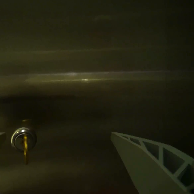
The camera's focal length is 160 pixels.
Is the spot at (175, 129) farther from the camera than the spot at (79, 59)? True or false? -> true
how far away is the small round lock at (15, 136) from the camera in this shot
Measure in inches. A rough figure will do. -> 5
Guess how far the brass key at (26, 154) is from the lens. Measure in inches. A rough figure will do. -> 5
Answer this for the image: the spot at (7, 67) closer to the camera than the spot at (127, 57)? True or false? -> true
